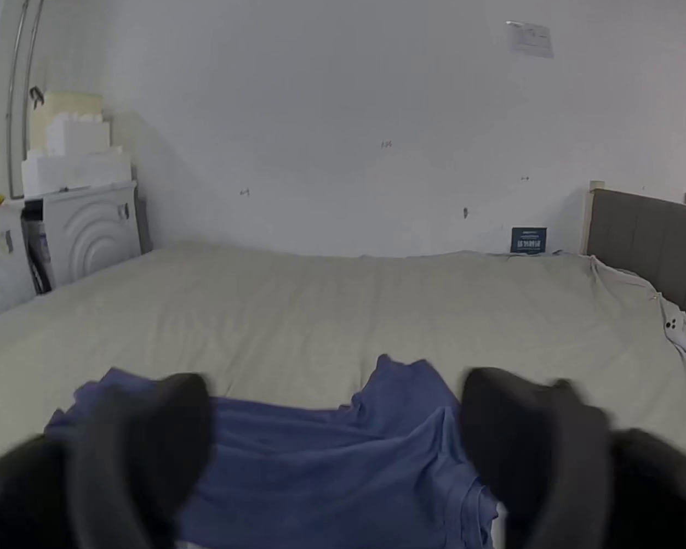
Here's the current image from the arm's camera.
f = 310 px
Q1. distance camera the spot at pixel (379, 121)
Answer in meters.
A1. 1.175 meters

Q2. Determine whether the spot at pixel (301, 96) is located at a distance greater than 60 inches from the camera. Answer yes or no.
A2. no

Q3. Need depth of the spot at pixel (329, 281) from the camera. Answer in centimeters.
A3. 99.8 centimeters

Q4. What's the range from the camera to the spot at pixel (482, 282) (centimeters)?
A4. 94.2 centimeters

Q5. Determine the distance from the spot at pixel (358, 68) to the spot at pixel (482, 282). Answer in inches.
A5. 38.6 inches

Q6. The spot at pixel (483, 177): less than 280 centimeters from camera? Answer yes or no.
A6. yes

